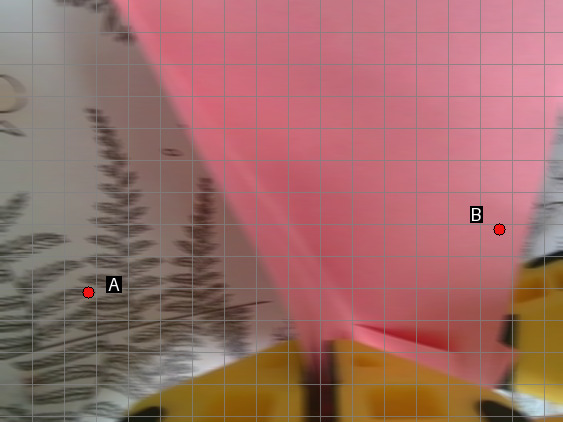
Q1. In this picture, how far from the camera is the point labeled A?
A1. ~0.095m

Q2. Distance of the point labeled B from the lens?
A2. ~0.112m

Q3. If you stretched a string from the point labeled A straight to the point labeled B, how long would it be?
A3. ~0.102m

